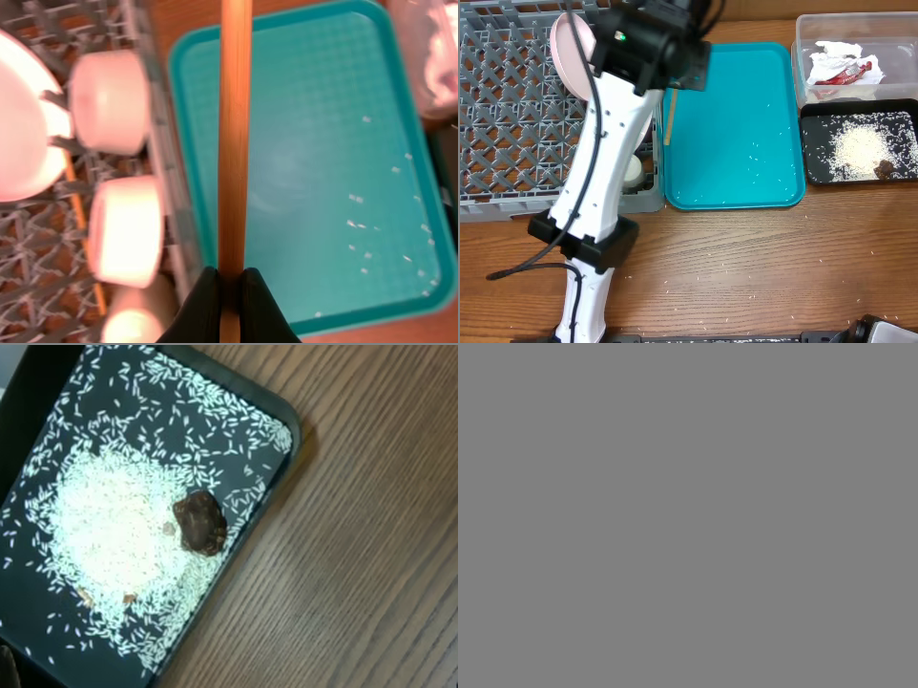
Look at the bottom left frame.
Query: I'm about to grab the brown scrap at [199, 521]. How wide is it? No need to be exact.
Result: ~0.03 meters.
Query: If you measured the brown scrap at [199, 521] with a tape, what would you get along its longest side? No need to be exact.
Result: ~0.04 meters.
